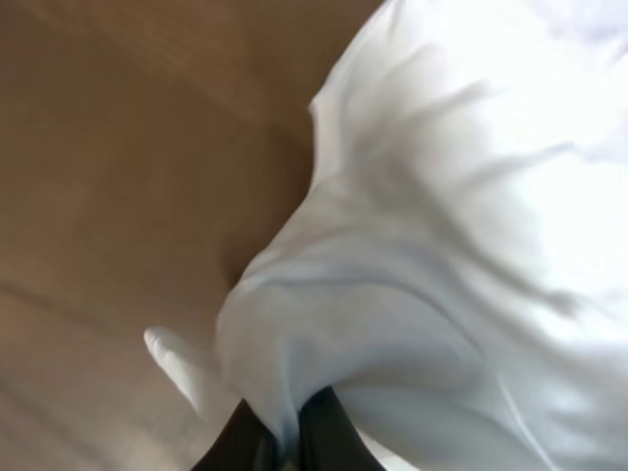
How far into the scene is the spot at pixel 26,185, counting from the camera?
28.9 cm
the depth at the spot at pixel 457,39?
34.8 cm
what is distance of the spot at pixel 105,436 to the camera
25.9 cm
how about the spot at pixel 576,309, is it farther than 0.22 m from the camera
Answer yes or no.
yes
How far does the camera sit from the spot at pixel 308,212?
30.4 cm
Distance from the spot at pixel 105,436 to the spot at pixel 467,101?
35.0 cm
